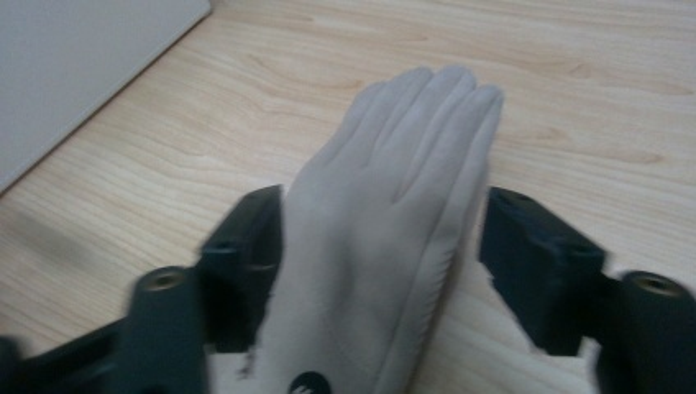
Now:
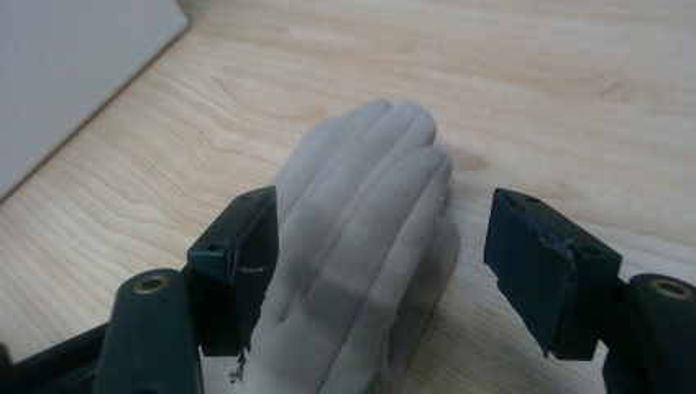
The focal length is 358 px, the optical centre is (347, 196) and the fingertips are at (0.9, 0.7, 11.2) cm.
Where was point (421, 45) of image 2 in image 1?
[431, 35]
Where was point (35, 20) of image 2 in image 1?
out of view
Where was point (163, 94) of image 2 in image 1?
[198, 67]
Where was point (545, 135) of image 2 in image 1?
[536, 98]
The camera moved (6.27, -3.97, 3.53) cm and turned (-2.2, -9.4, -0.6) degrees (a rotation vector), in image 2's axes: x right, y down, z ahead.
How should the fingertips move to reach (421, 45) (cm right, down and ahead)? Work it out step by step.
Match in image 1: (431, 35)
Lens distortion: small
Without the rotation = (431, 35) rotated by (2.2, 9.4, 0.6) degrees = (500, 10)
Shift in x = 500 - 421 = 79 px
Pixels from centre = 500 - 347 = 153 px
Depth = (focal length * move right - pixels from centre * move ahead) / shift = (358 * 6.27 - 153 * 3.53) / 79 = (2244.66 - 540.09) / 79 = 1704.57 / 79 = 21.6 cm
Right of the camera = (x - centre x) * depth / focal length = (421 - 347) * 21.6 / 358 = 4.5 cm
Down from the camera = (y - centre y) * depth / focal length = (45 - 196) * 21.6 / 358 = -9.1 cm
From the fingertips = (right, down, depth) - fingertips = (4.5, -9.1, 21.6) - (0.9, 0.7, 11.2) = (3.6, -9.8, 10.4) cm
Between the fingers? no
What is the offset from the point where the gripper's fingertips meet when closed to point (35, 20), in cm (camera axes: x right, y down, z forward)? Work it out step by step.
Match in image 1: out of view, so can't triangulate
Depth by eye: about 21.5 cm
Right of the camera: about -18.9 cm
Down from the camera: about -10.7 cm
From the fingertips = (right, down, depth) - fingertips = (-18.9, -10.7, 21.5) - (0.9, 0.7, 11.2) = (-19.8, -11.4, 10.3) cm
Between the fingers? no
